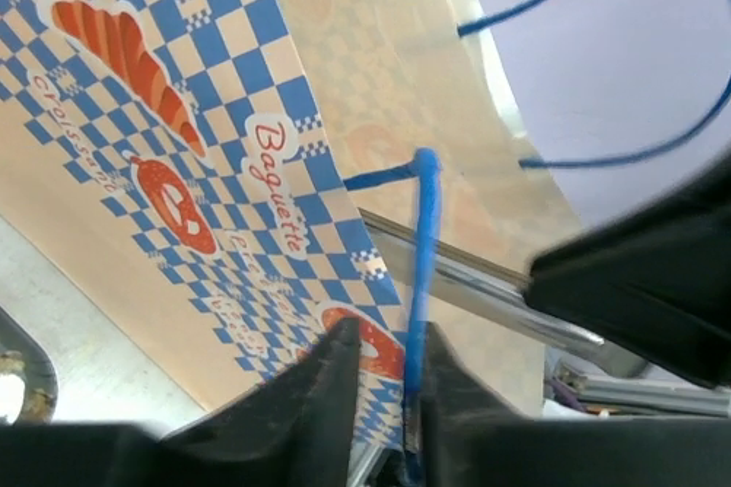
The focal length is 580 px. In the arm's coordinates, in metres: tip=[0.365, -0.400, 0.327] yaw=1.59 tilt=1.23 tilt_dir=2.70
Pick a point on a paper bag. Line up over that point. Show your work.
Paper bag: at (140, 123)
Where the gripper would land: (6, 334)
Error right in the picture ≈ -0.029 m, after correcting for the viewing angle (in raw pixels, the point is right of the landing spot)
Error up in the picture ≈ 0.069 m
Picture right, in the arm's axes = (cos(yaw), sin(yaw)) = (cos(1.59), sin(1.59)) = (-0.019, 1.000)
Picture up, in the arm's axes = (-sin(yaw), cos(yaw)) = (-1.000, -0.019)
Move = error right · picture right + error up · picture up = -0.029 · (-0.019, 1.000) + 0.069 · (-1.000, -0.019) = (-0.068, -0.030) m
Goal = tip + move = (0.365, -0.400) + (-0.068, -0.030) = (0.297, -0.430) m
Length of the move = √((-0.068)² + (-0.030)²) = 0.074 m
Lined up to begin with (within 0.02 m)? 0.074 ≥ 0.02, so no
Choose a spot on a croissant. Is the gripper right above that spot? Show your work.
Croissant: at (114, 40)
Where the gripper would land: (6, 334)
Error right in the picture ≈ -0.045 m, after correcting for the viewing angle (in raw pixels, the point is right of the landing spot)
Error up in the picture ≈ 0.085 m
Picture right, in the arm's axes = (cos(yaw), sin(yaw)) = (cos(1.59), sin(1.59)) = (-0.019, 1.000)
Picture up, in the arm's axes = (-sin(yaw), cos(yaw)) = (-1.000, -0.019)
Move = error right · picture right + error up · picture up = -0.045 · (-0.019, 1.000) + 0.085 · (-1.000, -0.019) = (-0.084, -0.047) m
Goal = tip + move = (0.365, -0.400) + (-0.084, -0.047) = (0.281, -0.447) m
Length of the move = √((-0.084)² + (-0.047)²) = 0.096 m
Lined up (within 0.02 m)? 0.096 ≥ 0.02, so no
